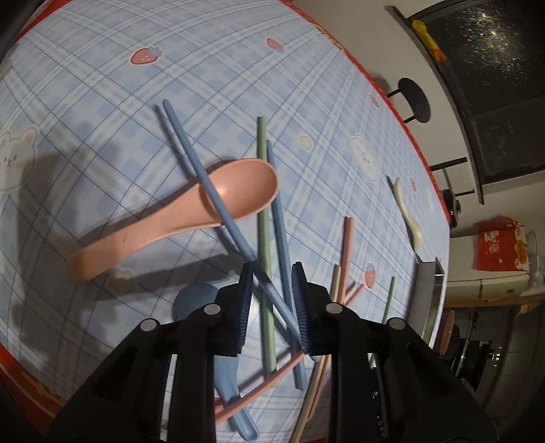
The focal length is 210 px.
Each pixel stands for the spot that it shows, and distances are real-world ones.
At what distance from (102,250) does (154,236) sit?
0.031 m

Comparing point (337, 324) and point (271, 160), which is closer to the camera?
point (337, 324)

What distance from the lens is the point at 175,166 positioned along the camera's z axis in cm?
12.4

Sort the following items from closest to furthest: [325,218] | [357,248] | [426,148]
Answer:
[325,218]
[357,248]
[426,148]

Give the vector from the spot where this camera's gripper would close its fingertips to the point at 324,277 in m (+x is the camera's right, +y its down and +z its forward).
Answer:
(0.046, 0.018, 0.049)

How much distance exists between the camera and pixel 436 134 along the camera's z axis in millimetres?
932

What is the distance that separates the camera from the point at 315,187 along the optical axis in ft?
0.620

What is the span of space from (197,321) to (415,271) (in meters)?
0.373

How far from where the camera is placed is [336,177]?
20.8 centimetres

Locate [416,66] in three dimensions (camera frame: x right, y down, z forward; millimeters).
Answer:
(744, -788, 669)

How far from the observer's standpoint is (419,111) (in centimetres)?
73.8

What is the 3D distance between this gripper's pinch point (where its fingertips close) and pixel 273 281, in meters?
0.024

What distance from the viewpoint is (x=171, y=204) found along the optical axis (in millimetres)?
107

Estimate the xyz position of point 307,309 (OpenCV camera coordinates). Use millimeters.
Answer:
(15, 38, 81)

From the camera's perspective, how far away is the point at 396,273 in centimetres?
26.1

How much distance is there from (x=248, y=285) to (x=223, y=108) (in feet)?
0.438

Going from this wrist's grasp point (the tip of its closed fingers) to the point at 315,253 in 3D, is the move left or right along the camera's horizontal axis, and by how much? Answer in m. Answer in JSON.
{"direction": "right", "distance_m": 0.037}

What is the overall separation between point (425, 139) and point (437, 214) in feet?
3.042

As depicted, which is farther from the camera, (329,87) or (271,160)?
(329,87)

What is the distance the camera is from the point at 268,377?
5.13 inches

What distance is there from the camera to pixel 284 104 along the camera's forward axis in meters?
0.185

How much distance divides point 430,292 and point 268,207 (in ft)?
1.034

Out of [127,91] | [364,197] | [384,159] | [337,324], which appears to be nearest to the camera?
[337,324]

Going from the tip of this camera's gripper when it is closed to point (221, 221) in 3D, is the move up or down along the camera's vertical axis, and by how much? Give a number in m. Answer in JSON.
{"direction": "up", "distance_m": 0.033}

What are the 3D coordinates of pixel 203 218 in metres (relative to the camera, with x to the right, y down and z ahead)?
(-0.041, 0.000, 0.121)

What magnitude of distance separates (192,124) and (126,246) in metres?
0.095

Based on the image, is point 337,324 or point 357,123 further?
point 357,123
